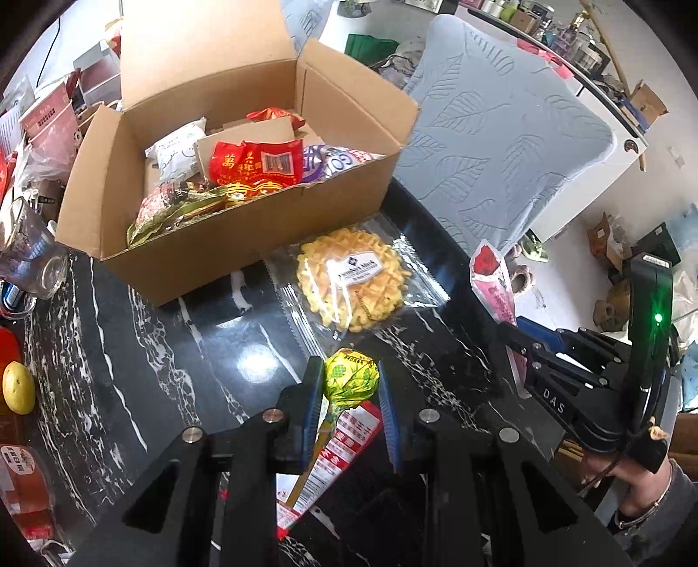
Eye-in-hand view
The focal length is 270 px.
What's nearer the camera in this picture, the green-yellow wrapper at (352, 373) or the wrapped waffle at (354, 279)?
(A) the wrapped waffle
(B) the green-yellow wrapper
B

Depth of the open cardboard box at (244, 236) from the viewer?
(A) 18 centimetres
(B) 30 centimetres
A

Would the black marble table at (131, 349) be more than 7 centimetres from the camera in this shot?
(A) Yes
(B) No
A

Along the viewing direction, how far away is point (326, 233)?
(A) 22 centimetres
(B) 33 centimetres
A

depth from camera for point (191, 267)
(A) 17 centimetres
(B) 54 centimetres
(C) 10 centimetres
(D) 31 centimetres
A

